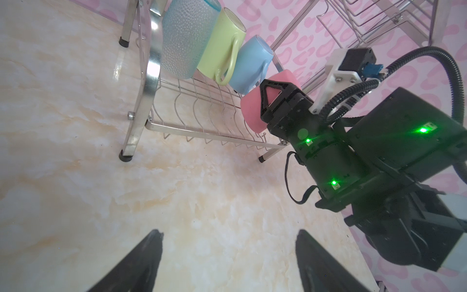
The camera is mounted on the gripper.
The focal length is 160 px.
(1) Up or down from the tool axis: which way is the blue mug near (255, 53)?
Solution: In the gripper frame, pointing straight at the blue mug near (255, 53) requires the gripper to move up.
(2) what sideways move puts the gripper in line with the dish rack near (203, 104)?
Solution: 5.2 cm to the left, more or less.
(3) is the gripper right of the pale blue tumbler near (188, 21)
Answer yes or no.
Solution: Yes.
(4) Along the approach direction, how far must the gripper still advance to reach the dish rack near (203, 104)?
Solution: Close to 32.5 cm.
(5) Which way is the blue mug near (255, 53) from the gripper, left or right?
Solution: Right!
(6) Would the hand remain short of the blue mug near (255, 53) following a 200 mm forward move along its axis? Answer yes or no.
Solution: Yes.
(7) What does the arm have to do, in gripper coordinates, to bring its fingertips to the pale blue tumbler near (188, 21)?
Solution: Move 5.1 cm to the left, 13.1 cm up and 21.8 cm forward.
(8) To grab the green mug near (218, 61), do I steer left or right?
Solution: The answer is left.
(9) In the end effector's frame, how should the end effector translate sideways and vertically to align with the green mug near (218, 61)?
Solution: The sideways and vertical offset from the gripper's axis to the green mug near (218, 61) is 1.4 cm to the left and 8.3 cm up.
